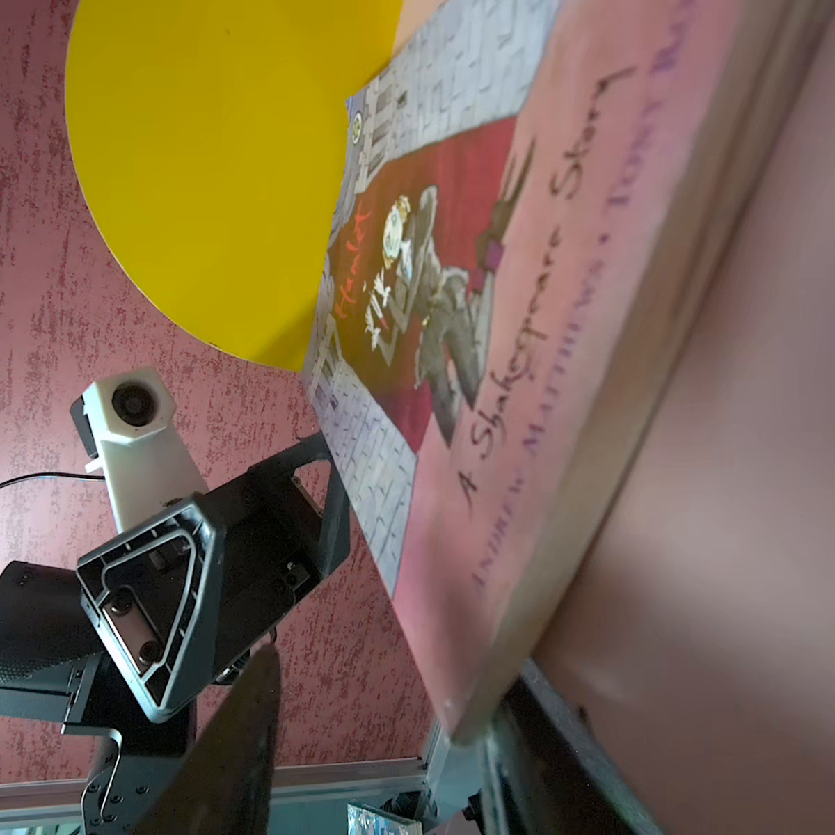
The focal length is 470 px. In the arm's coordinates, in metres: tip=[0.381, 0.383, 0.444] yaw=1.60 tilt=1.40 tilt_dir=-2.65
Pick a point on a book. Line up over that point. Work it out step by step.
Book: pixel (566, 131)
Going straight down, the gripper lands at: (422, 676)
Gap right in the image ≈ 0.077 m
Gap up in the image ≈ 0.062 m
Image right, in the arm's axes = (cos(yaw), sin(yaw)) = (cos(1.60), sin(1.60)) = (-0.029, 1.000)
Image up, in the arm's axes = (-sin(yaw), cos(yaw)) = (-1.000, -0.029)
Move = gap right × image right + gap up × image up = 0.077 × (-0.029, 1.000) + 0.062 × (-1.000, -0.029) = (-0.064, 0.075) m
New position = tip + move = (0.381, 0.383) + (-0.064, 0.075) = (0.317, 0.458) m
Length of the move = √((-0.064)² + 0.075²) = 0.099 m
Lined up before the move (within 0.02 m)? 0.099 ≥ 0.02, so no
